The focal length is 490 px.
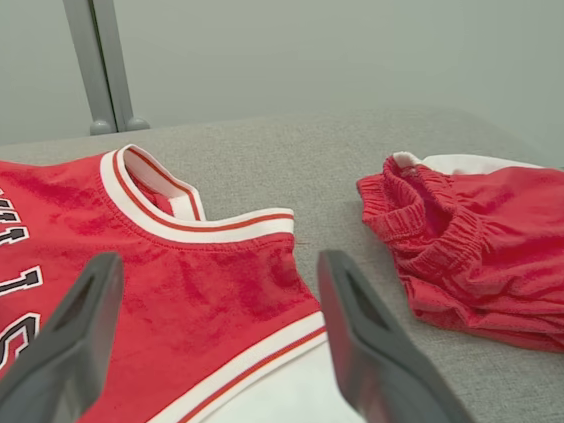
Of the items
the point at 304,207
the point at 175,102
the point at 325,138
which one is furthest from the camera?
the point at 175,102

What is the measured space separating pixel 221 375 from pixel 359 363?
18.4 centimetres

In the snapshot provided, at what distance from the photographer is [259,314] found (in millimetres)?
279

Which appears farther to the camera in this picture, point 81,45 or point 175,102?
point 175,102

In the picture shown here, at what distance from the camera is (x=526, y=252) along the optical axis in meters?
0.302

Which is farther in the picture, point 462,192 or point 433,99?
point 433,99

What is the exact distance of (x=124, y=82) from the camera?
81.8 cm

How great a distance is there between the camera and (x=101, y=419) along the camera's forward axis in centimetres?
22.6

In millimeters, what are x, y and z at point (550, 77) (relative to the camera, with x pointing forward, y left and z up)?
(937, -461, 232)

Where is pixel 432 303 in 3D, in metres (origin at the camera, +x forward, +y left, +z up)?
(0.279, -0.080, -0.050)

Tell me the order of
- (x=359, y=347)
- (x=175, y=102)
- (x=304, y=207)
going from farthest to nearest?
(x=175, y=102), (x=304, y=207), (x=359, y=347)

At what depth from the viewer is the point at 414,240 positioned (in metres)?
0.301

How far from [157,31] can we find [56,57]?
6.78 inches

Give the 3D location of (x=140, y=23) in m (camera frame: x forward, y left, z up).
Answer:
(0.771, 0.226, 0.302)

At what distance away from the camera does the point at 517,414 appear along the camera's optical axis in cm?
26.0

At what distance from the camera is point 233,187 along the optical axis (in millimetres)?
406

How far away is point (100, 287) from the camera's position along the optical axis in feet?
0.298

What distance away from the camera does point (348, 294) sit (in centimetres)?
9.6

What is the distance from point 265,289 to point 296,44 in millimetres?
642

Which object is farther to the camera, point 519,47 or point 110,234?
point 519,47

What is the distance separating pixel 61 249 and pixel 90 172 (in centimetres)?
6.2

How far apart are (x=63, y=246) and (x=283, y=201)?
0.176 metres

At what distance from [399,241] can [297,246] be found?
0.240 ft
